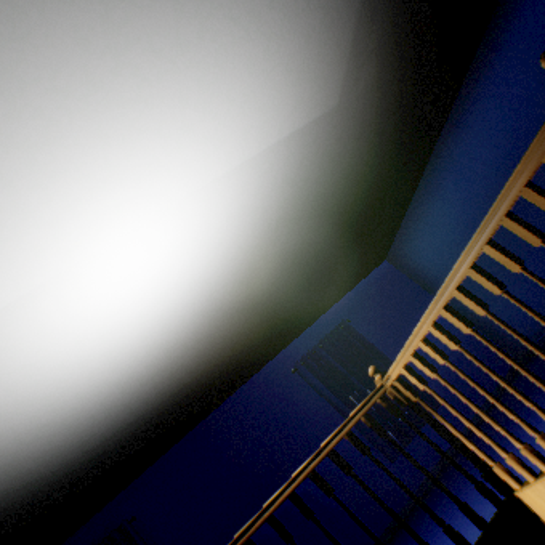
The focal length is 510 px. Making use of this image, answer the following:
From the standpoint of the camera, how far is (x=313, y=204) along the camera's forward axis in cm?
615

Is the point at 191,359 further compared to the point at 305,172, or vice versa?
the point at 191,359

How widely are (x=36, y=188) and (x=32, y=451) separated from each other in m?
3.09

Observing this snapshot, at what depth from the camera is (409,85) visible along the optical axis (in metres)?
6.03

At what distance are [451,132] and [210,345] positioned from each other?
4900 millimetres

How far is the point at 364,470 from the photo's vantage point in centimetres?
818

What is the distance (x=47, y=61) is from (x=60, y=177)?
729mm

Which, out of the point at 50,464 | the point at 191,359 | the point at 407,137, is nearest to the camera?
the point at 50,464

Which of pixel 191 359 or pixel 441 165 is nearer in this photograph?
pixel 191 359

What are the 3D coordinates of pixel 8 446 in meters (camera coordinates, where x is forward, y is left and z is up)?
(4.58, 2.36, -1.55)

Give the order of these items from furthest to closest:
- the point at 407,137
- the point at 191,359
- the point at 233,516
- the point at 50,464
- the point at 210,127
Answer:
the point at 233,516
the point at 407,137
the point at 191,359
the point at 50,464
the point at 210,127

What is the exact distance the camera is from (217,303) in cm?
593

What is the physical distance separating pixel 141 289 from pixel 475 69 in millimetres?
5571

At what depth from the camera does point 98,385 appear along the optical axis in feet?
16.7

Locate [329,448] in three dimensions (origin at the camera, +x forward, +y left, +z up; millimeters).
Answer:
(3396, -372, -1155)

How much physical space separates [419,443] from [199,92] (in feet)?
23.2

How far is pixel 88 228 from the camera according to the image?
356 centimetres

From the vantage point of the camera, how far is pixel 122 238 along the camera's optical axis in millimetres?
3896

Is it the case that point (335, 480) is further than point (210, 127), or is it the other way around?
point (335, 480)

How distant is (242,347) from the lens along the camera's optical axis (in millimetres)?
7558

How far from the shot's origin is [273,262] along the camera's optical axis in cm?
637

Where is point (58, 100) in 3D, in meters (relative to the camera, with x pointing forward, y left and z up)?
(2.75, 1.16, 0.93)

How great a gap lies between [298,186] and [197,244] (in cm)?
143
